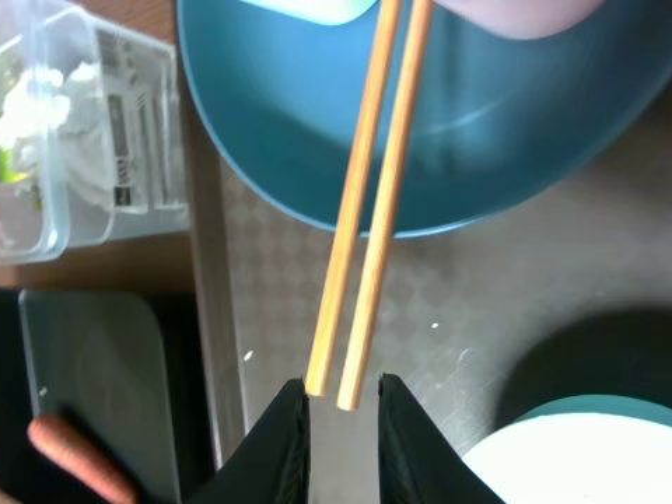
Which is the closer of the two, point x=324, y=305 or point x=346, y=31? Answer in a sentence. -> Of point x=324, y=305 and point x=346, y=31, nearest the camera position is point x=324, y=305.
Identify the one closer to the camera: point x=287, y=195 or the chopsticks near x=382, y=210. Answer in a sentence. -> Between the chopsticks near x=382, y=210 and point x=287, y=195, the nearer to the camera turns out to be the chopsticks near x=382, y=210.
Say how far the chopsticks near x=382, y=210 is from point x=346, y=31. Roughly is fine. Answer in a sentence. -> Taking depth into account, the chopsticks near x=382, y=210 and point x=346, y=31 are 4 inches apart.
